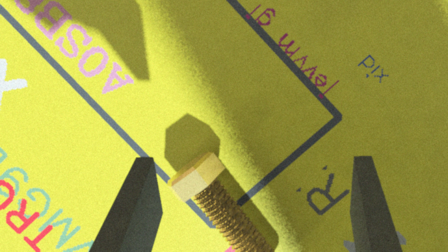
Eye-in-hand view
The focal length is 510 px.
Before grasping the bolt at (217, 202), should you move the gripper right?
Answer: no
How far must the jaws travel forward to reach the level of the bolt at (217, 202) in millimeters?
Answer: 22 millimetres
